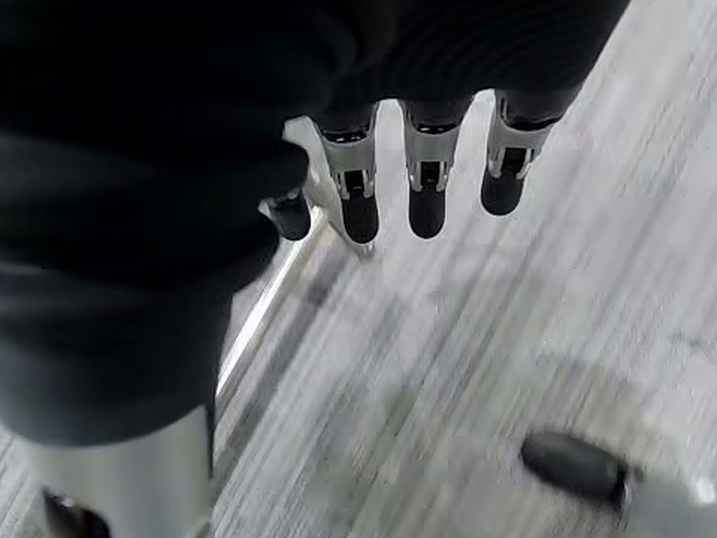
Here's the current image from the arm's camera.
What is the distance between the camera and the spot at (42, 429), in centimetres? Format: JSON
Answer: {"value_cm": 6.4}
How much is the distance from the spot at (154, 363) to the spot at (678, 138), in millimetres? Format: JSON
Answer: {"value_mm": 742}
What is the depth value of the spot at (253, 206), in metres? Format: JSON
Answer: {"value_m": 0.062}
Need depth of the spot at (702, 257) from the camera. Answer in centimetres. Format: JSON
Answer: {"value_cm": 57.9}
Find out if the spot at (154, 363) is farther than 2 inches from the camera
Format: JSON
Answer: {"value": true}
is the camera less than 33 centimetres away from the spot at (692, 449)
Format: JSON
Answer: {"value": false}
